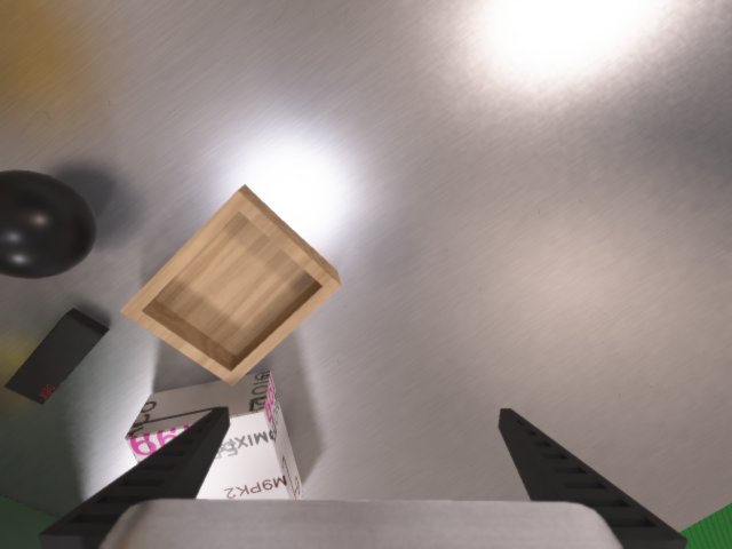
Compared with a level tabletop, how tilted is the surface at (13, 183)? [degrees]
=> About 62°
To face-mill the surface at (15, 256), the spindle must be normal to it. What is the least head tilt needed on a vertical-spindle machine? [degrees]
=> About 23°
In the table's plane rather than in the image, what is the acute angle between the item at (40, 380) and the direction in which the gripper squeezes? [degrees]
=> About 45°
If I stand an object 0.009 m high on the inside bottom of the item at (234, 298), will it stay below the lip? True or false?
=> True
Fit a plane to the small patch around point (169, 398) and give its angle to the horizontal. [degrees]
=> About 90°
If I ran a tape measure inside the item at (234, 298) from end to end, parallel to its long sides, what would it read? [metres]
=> About 0.061 m
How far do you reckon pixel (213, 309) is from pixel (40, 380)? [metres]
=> About 0.087 m
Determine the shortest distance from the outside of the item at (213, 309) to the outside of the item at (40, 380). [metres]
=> About 0.024 m
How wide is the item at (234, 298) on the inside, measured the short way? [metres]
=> About 0.048 m
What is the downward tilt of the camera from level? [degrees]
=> About 67°
